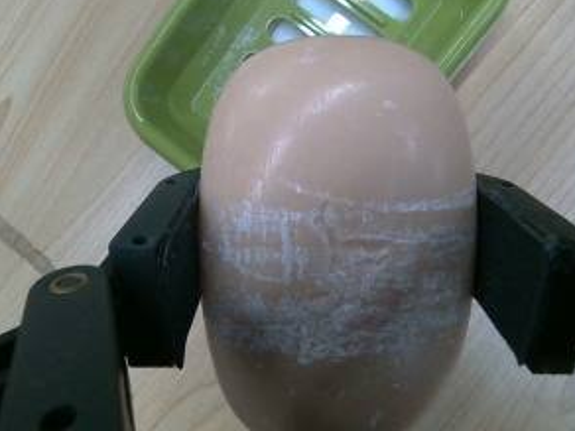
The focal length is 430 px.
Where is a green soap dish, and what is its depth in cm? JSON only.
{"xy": [426, 2], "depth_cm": 16.4}
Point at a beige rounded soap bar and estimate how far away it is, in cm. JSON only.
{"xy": [337, 189], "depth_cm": 6.8}
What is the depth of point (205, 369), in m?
0.195
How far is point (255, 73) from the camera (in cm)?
7.5
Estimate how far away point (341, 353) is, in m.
0.072
